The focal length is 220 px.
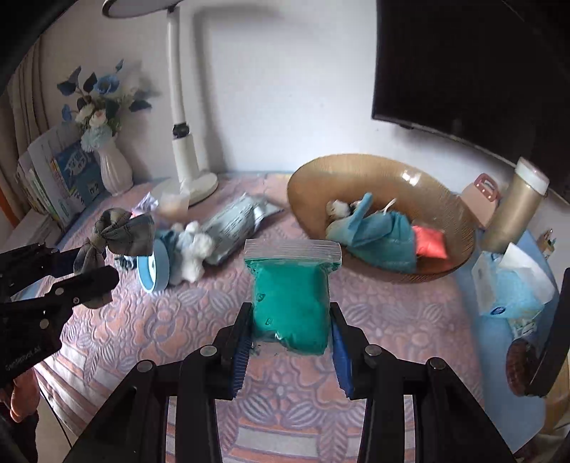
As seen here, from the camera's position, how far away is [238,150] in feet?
1.476

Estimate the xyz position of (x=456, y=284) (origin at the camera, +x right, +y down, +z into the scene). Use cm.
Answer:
(24.0, 4.4, 24.2)

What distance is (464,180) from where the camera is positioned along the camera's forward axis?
0.405m

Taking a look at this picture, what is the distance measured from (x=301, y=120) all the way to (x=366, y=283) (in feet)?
1.120

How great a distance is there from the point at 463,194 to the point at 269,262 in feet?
1.678

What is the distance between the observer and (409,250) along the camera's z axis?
25.4 cm

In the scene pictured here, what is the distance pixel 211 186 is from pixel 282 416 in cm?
39.8

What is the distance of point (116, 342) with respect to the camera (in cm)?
19.6

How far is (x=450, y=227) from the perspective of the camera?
25.7 cm

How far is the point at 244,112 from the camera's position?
38.4 cm

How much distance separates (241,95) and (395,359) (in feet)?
1.573

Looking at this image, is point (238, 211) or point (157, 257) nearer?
point (157, 257)

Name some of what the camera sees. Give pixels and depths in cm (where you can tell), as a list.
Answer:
- flower vase (112, 167): 41.0 cm
- grey packet (235, 223): 29.6 cm
- gold bottle (516, 210)
- white lamp (185, 150): 38.1 cm
- blue round dish (155, 267): 21.9 cm
- pink patterned cloth (373, 313): 22.4 cm

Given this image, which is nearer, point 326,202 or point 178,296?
point 178,296

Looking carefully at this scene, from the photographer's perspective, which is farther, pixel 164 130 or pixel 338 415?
pixel 164 130

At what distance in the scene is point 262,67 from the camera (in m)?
0.310

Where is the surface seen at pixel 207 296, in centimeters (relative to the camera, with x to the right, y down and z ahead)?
(-9.6, 5.3, 24.9)

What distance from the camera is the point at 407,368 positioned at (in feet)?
0.213
